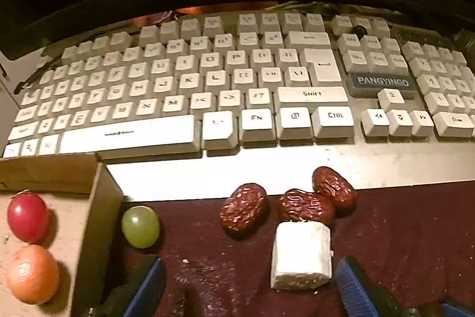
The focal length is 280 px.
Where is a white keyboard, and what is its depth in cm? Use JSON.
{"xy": [254, 93], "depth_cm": 17.1}
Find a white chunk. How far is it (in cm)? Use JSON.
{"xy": [302, 255], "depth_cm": 11.7}
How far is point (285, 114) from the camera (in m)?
0.162
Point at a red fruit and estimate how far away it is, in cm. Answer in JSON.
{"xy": [27, 217], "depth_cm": 12.7}
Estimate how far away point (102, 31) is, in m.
0.217
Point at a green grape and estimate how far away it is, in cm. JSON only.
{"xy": [140, 226], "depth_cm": 13.9}
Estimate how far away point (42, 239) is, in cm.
14.6
